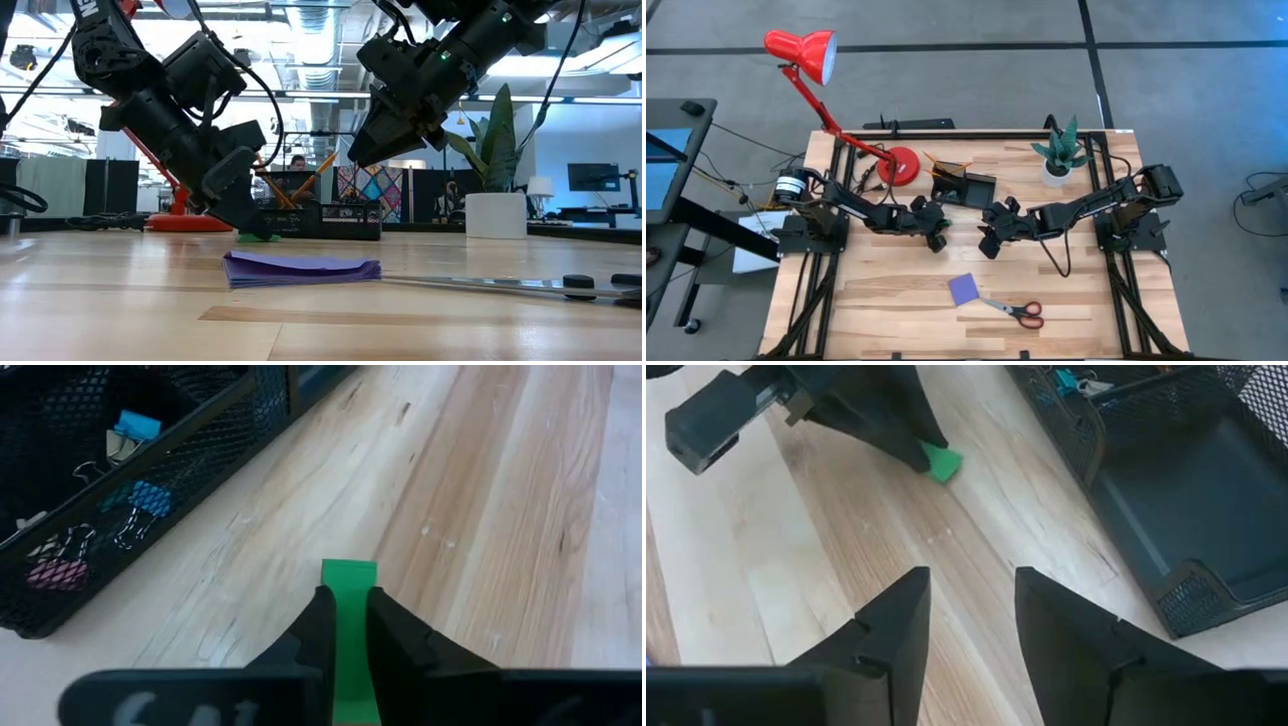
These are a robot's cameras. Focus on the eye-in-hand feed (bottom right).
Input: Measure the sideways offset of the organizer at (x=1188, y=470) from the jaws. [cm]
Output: right 12.5cm
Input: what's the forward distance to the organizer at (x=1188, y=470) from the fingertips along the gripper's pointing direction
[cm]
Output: about 11.8cm
